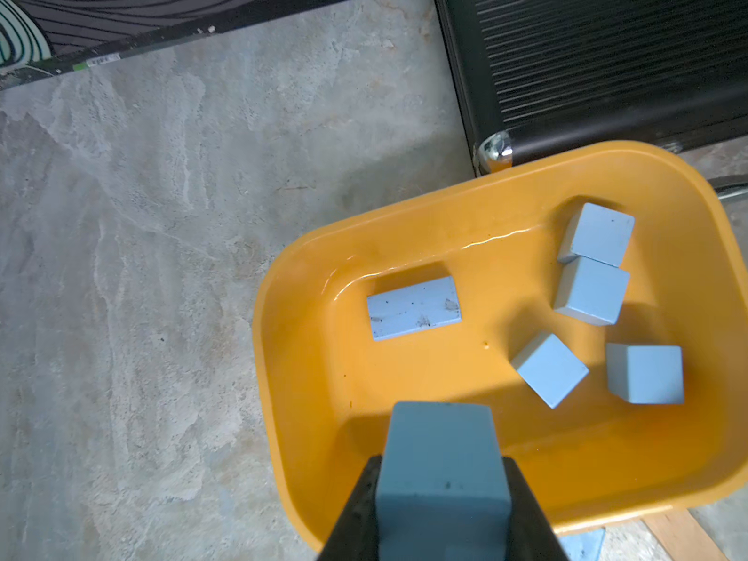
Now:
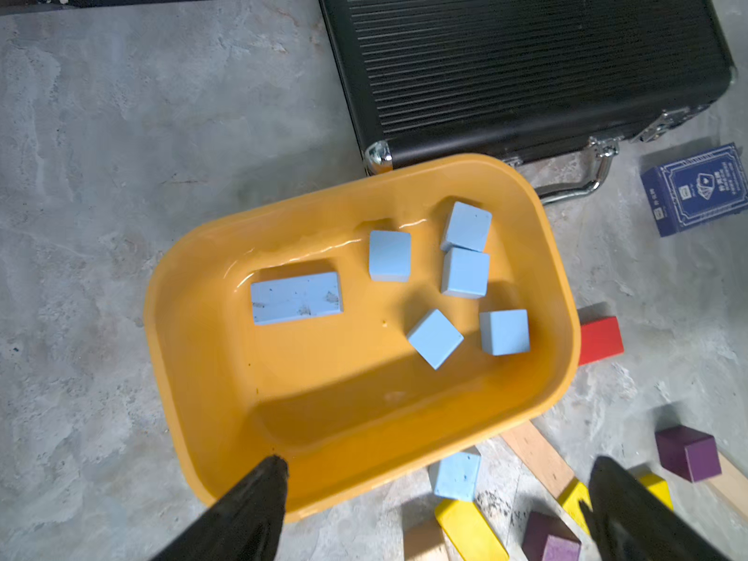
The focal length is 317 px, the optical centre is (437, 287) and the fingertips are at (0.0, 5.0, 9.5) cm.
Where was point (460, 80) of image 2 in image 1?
[606, 47]
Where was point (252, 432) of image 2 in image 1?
[344, 448]
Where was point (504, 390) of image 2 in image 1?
[644, 451]
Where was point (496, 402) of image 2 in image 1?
[634, 467]
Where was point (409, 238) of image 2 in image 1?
[523, 247]
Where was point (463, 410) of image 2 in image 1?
[582, 464]
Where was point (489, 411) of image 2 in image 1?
[625, 479]
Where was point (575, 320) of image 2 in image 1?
out of view
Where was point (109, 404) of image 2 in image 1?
[225, 398]
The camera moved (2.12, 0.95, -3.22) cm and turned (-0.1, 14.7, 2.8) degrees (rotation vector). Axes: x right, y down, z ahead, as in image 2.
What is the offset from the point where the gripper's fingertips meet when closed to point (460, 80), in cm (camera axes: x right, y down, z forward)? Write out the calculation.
In image 1: (606, 47)
Lens distortion: small
Corrected for the turn = (606, 47) rotated by (0.1, -14.7, -2.8) degrees = (502, 62)
Disparity in x = 502 − 460 = 42 px
Pixels from centre = 502 − 437 = 65 px
Depth = (focal length × move right − pixels from centre × move ahead) ÷ disparity = (317 × 2.12 − 65 × (-3.22)) ÷ 42 = (672.04 − (-209.3)) ÷ 42 = 881.34 ÷ 42 = 21.0 cm
Right of the camera ≈ 1.6 cm
Down from the camera ≈ -12.8 cm
Offset = (right, down, depth) − fingertips = (1.6, -12.8, 21.0) − (0.0, 5.0, 9.5) = (1.6, -17.8, 11.5) cm
Between the fingers? no
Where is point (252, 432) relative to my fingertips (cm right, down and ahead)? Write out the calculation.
In image 1: (344, 448)
Lens distortion: small
Corrected for the turn = (344, 448) rotated by (0.1, -14.7, -2.8) degrees = (256, 473)
Disparity in y = 473 − 432 = 41 px
Pixels from centre = 473 − 287 = 186 px
Depth = (focal length × move down − pixels from centre × move ahead) ÷ disparity = (317 × 0.95 − 186 × (-3.22)) ÷ 41 = (301.15 − (-598.92)) ÷ 41 = 900.07 ÷ 41 = 22.0 cm
Right of the camera ≈ -12.8 cm
Down from the camera ≈ 9.4 cm
Offset = (right, down, depth) − fingertips = (-12.8, 9.4, 22.0) − (0.0, 5.0, 9.5) = (-12.8, 4.4, 12.5) cm
Between the fingers? no
